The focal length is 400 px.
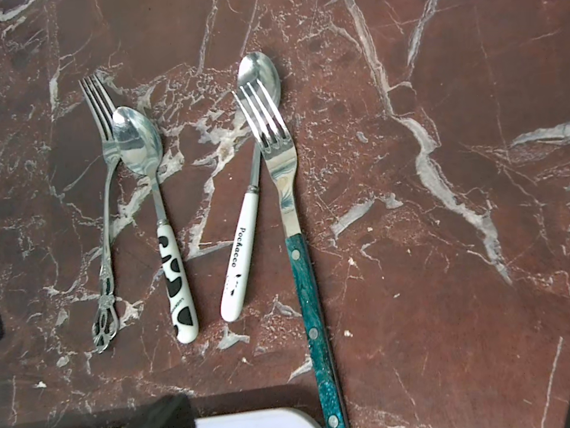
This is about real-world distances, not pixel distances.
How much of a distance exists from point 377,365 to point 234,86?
0.218 m

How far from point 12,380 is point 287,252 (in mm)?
267

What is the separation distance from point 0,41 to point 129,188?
0.892ft

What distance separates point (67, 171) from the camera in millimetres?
405

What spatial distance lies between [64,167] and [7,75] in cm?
15.0

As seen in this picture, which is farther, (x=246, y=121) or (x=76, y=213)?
(x=76, y=213)

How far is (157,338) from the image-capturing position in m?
0.322

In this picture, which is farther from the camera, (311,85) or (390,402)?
(311,85)

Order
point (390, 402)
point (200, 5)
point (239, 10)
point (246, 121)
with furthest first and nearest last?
point (200, 5), point (239, 10), point (246, 121), point (390, 402)

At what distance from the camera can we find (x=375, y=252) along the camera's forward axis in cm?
24.3

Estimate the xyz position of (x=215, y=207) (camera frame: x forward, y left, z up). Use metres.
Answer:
(0.314, 0.048, 0.006)

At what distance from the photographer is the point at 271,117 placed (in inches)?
11.42

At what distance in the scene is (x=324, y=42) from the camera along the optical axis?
28.6 centimetres

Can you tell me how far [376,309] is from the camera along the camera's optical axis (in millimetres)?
238

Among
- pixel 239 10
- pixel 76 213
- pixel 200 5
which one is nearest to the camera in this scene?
pixel 239 10

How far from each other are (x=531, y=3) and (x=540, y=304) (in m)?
0.168

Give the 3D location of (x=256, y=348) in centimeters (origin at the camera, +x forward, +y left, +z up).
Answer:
(27.8, 1.5, -8.1)

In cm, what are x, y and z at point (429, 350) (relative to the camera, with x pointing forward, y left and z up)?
(21.8, -8.2, -7.2)

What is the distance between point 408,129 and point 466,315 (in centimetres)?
11.1

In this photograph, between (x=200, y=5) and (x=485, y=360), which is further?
(x=200, y=5)

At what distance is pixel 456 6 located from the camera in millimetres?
237

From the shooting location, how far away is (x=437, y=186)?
228 mm

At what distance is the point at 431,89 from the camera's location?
0.238m
